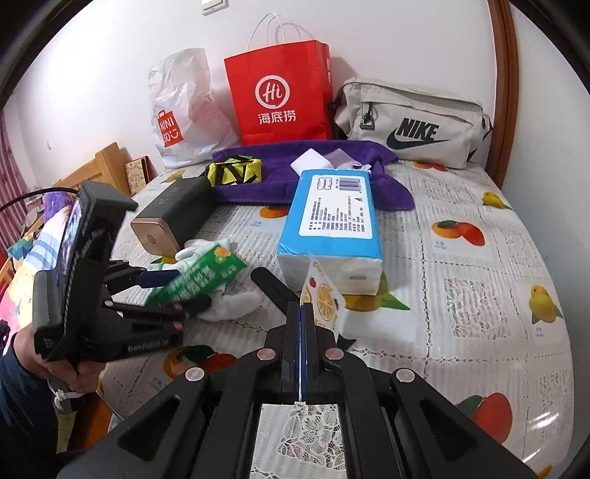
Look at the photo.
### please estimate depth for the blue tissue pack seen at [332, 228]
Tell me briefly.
The blue tissue pack seen at [332, 228] is at a depth of 19.8 centimeters.

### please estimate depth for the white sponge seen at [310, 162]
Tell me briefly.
The white sponge seen at [310, 162] is at a depth of 35.0 centimeters.

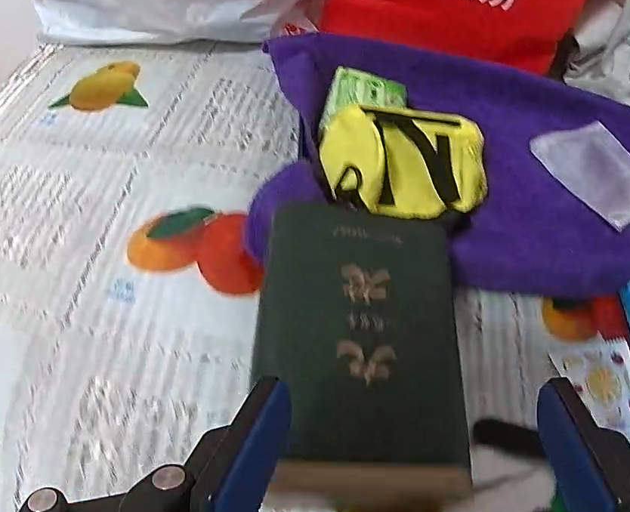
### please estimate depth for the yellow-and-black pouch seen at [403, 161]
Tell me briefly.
The yellow-and-black pouch seen at [403, 161] is at a depth of 27.1 centimeters.

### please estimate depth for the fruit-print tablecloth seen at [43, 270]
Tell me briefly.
The fruit-print tablecloth seen at [43, 270] is at a depth of 23.1 centimeters.

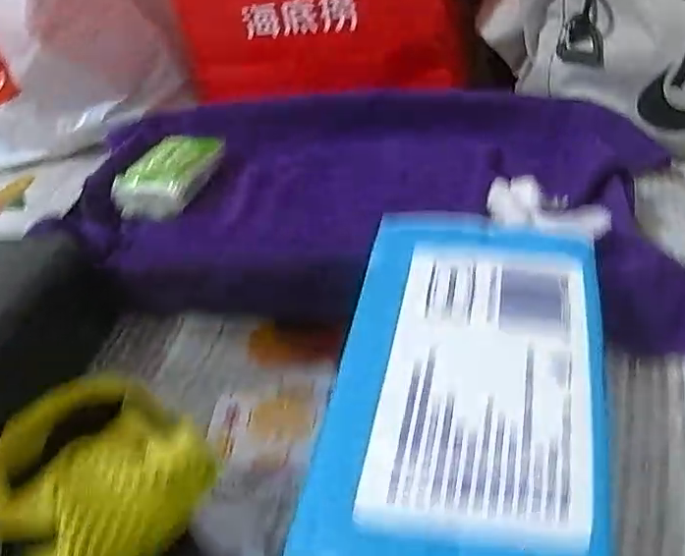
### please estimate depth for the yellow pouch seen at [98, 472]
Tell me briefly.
The yellow pouch seen at [98, 472] is at a depth of 14.5 centimeters.

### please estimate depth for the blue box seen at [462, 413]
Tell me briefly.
The blue box seen at [462, 413] is at a depth of 17.1 centimeters.

